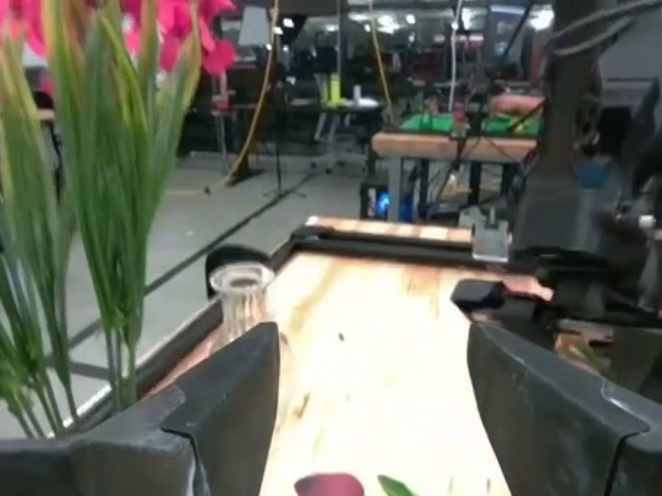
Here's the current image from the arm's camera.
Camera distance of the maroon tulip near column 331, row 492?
~30.7 cm.
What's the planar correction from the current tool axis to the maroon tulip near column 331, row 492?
1.0 cm to the left and 19.1 cm down.
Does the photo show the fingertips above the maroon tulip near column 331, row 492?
Yes.
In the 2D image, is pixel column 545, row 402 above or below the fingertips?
Below.
